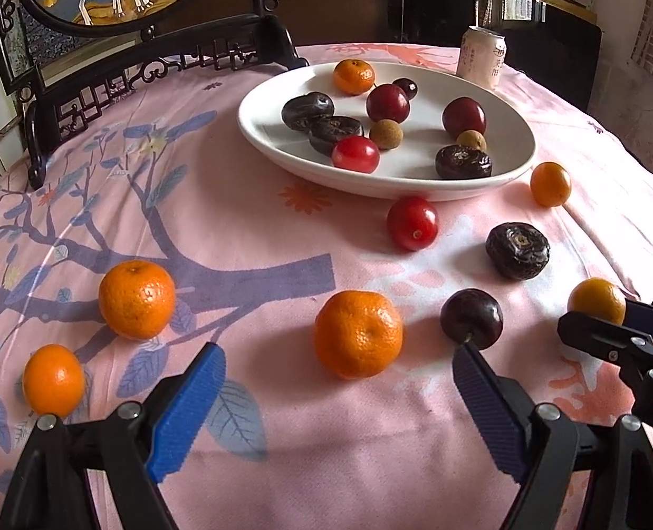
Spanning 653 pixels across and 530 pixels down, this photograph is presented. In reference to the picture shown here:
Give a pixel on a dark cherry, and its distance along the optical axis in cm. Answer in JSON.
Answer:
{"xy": [471, 318], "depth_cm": 13.4}

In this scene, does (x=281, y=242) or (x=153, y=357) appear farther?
(x=281, y=242)

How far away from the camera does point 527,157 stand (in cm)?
19.9

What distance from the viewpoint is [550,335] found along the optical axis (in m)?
0.146

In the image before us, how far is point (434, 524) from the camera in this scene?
0.309 ft

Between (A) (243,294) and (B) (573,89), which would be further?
(B) (573,89)

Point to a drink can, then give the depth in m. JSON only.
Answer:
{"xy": [481, 57], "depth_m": 0.335}

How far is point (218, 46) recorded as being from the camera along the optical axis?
358mm

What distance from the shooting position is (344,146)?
0.644 feet

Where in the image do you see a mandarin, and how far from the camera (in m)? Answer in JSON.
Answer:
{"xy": [357, 334], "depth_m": 0.123}

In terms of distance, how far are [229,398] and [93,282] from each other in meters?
0.125

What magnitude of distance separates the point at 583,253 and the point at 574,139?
211mm

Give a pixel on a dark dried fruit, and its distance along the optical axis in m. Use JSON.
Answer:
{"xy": [518, 249], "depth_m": 0.161}

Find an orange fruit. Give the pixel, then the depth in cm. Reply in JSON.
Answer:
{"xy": [596, 300], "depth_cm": 12.2}

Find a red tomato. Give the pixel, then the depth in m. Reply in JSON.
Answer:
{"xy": [413, 223], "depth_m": 0.171}

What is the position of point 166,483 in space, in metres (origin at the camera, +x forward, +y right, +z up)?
(0.104, -0.070, -0.095)

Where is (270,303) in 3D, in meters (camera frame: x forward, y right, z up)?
(0.164, -0.029, -0.020)

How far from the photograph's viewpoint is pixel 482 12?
1.740 m

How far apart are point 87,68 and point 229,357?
0.403 meters

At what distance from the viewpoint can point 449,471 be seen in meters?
0.109

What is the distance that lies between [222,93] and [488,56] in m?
0.354

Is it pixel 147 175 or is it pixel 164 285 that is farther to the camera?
pixel 147 175

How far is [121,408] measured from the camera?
0.071m
